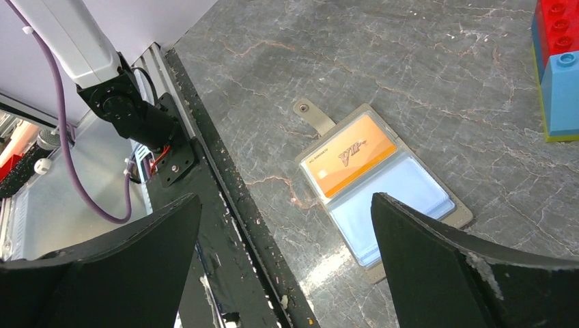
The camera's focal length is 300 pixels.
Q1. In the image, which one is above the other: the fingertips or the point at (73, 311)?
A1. The fingertips.

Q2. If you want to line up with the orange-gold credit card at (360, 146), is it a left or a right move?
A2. Right.

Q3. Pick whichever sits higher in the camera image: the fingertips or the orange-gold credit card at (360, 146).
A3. The orange-gold credit card at (360, 146).

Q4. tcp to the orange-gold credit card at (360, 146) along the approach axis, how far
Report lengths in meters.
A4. 0.127 m.

